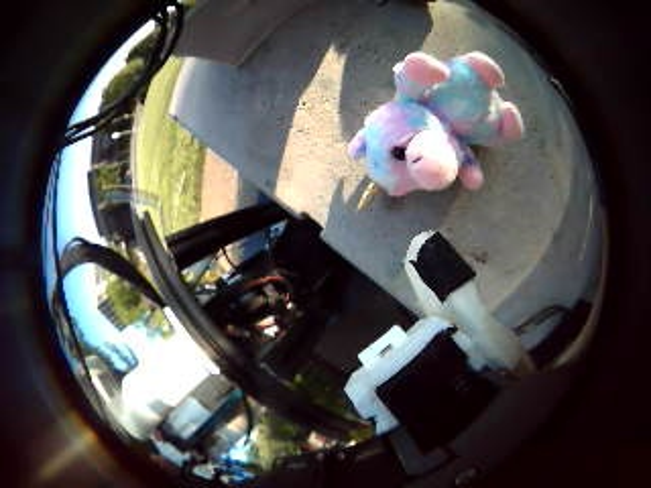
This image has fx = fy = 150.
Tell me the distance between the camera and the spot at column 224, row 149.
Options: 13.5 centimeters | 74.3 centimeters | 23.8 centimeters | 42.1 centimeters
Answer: 23.8 centimeters
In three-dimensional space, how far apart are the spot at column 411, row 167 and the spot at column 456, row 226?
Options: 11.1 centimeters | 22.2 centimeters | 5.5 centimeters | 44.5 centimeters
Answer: 11.1 centimeters
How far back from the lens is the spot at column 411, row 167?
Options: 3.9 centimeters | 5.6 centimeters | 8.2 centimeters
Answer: 8.2 centimeters
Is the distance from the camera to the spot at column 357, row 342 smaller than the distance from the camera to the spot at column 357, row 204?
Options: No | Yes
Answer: No
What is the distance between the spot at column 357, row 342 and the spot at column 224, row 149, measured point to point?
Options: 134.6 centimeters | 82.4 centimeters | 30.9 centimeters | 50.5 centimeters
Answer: 134.6 centimeters
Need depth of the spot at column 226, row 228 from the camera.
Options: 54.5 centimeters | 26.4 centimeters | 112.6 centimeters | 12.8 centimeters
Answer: 26.4 centimeters
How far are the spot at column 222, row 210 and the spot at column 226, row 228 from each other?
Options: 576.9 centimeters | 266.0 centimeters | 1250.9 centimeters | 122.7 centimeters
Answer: 122.7 centimeters
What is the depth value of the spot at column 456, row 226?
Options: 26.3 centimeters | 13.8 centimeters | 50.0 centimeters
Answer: 13.8 centimeters
